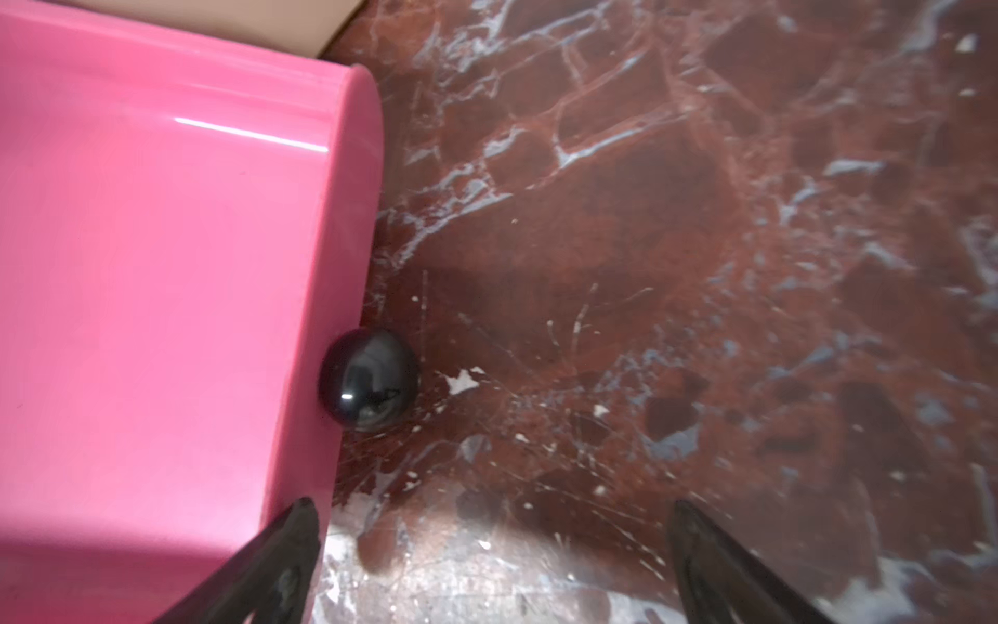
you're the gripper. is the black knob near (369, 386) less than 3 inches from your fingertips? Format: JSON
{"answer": true}

